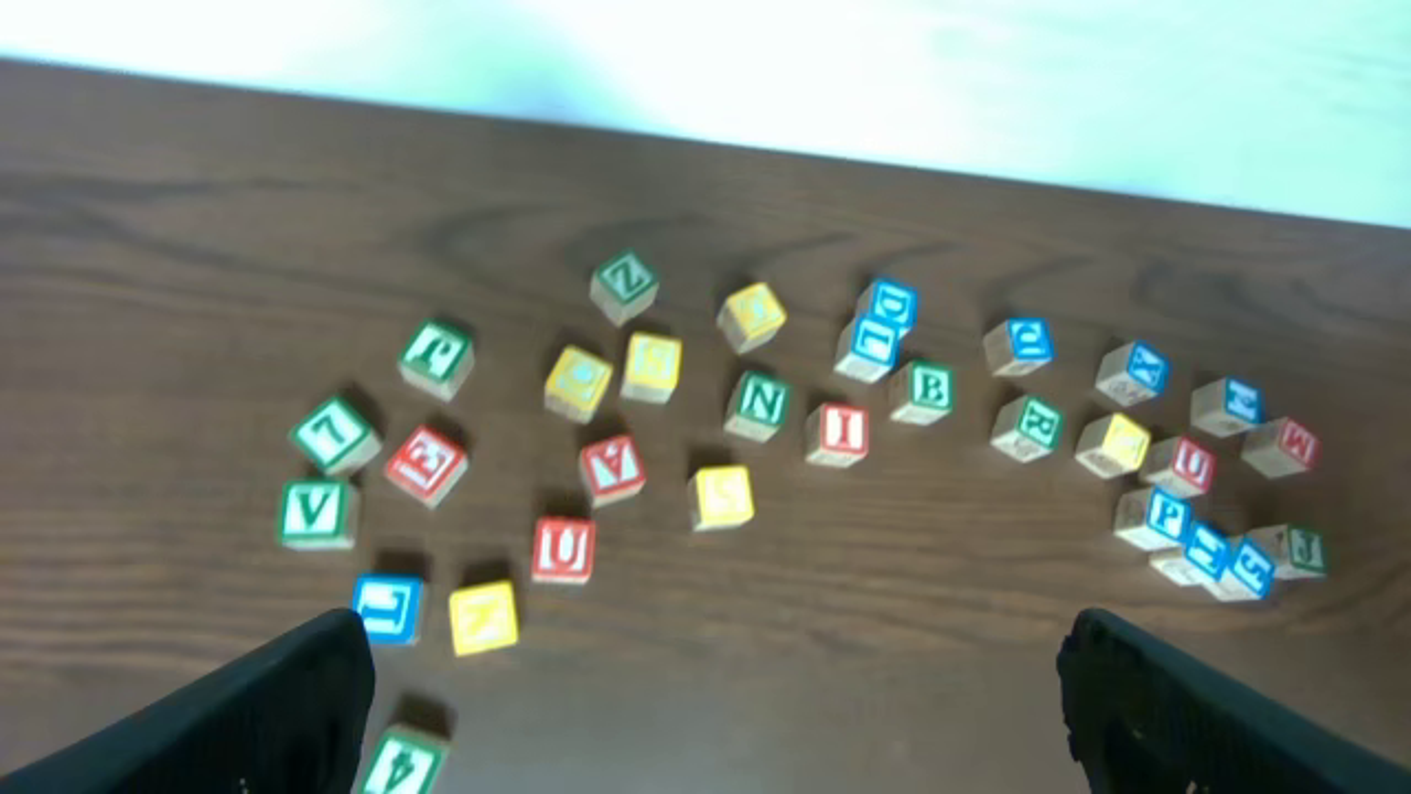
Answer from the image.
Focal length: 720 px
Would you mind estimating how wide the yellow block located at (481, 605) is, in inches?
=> 1.2 inches
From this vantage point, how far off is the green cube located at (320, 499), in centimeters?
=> 35.8 centimeters
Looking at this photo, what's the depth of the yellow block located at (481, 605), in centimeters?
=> 35.8 centimeters
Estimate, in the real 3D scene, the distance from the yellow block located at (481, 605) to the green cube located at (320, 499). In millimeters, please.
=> 97 millimeters
